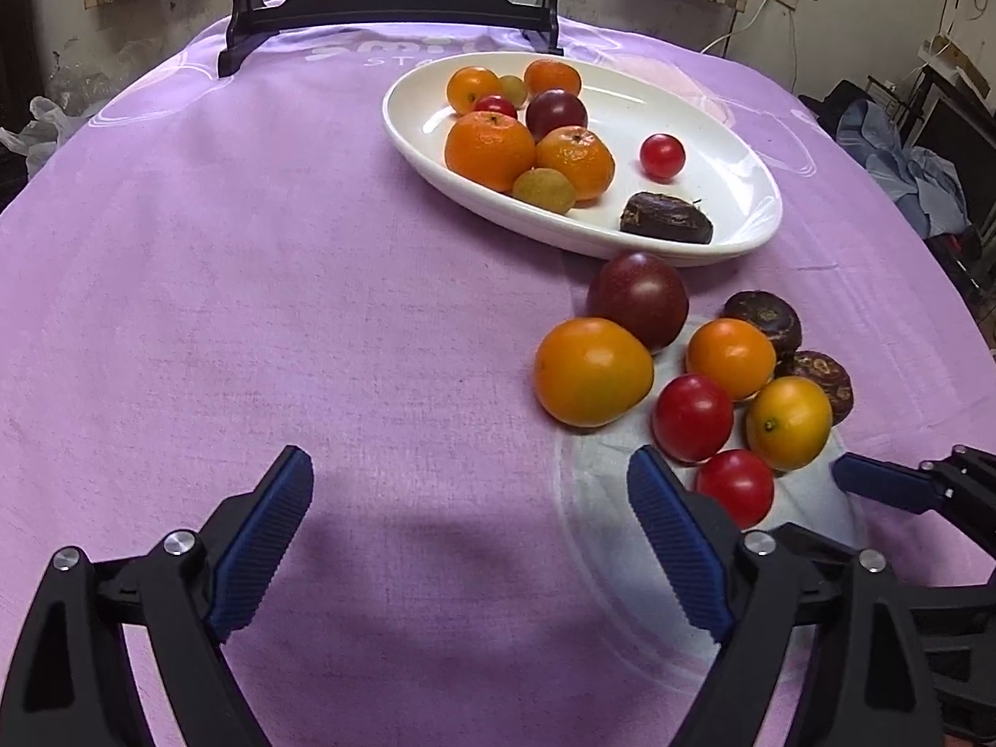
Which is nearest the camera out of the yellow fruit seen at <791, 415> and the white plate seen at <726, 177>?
the yellow fruit

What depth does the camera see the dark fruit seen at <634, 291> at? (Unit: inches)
roughly 6.0 in

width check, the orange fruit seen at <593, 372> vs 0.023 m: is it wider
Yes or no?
yes

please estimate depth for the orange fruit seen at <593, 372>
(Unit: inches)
roughly 5.3 in

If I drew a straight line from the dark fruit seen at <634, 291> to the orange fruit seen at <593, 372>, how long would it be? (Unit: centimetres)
roughly 3.9 cm

